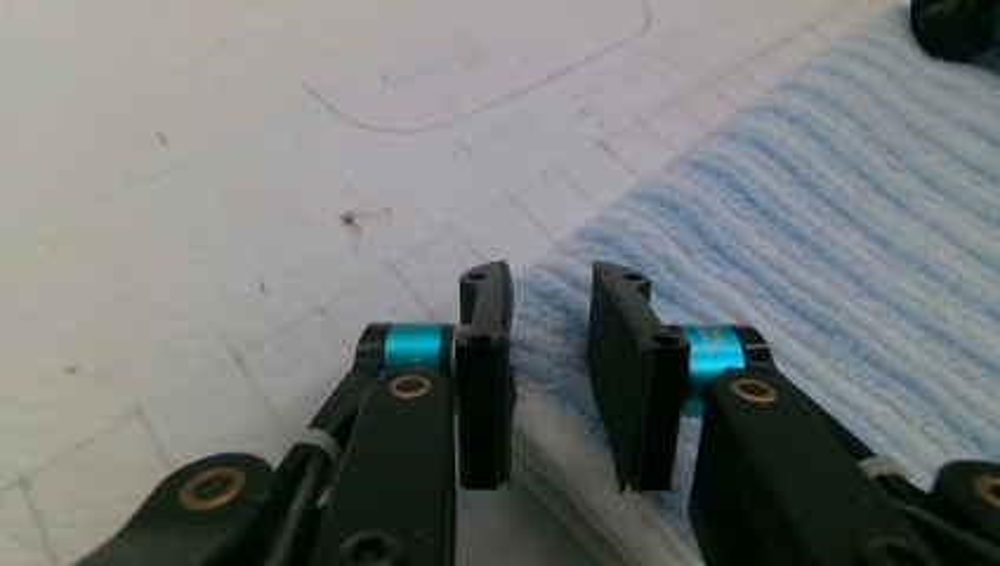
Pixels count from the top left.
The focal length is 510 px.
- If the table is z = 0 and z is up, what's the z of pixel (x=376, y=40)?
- approx. 0.0 centimetres
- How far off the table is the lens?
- approx. 10.9 centimetres
